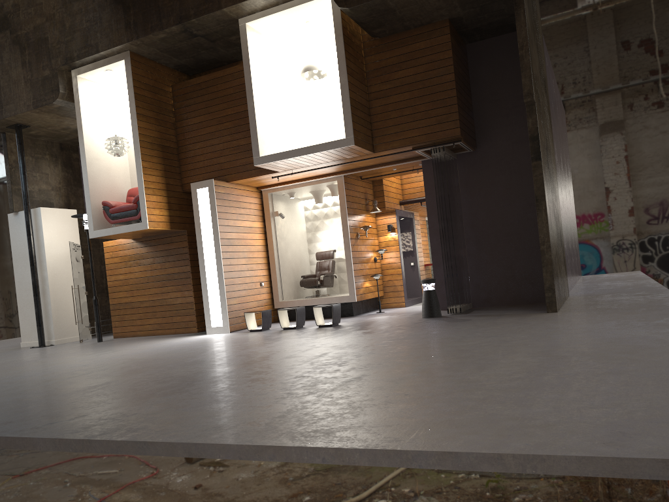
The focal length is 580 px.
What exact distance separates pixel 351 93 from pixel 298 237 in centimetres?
494

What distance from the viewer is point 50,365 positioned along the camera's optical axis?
8.98 metres

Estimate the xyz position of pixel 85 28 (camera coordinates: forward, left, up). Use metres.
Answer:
(11.48, 4.93, 4.99)

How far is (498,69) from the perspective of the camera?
10.9 m

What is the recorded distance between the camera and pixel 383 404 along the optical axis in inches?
155

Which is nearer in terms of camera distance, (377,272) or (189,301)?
(189,301)

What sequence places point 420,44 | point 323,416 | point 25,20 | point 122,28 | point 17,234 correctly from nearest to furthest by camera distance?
point 323,416 < point 420,44 < point 122,28 < point 25,20 < point 17,234

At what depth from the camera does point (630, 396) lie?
3485mm

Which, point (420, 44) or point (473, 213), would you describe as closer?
point (420, 44)

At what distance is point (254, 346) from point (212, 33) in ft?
20.7

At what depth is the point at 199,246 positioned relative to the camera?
38.5 feet

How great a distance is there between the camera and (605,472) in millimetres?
2526

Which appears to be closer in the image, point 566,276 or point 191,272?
point 566,276

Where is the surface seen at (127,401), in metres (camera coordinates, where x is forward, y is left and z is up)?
(5.10, 1.83, -1.07)

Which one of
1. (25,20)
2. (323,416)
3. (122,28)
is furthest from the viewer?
(25,20)

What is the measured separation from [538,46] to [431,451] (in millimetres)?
9522

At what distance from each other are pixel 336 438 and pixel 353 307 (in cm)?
925

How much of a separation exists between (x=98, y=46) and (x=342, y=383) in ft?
31.8

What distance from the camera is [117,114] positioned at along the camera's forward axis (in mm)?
12917

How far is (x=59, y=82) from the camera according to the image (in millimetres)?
11874

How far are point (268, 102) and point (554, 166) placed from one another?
5.68 m

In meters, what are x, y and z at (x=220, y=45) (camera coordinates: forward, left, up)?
(11.60, 2.29, 4.70)

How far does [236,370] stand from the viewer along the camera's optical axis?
246 inches
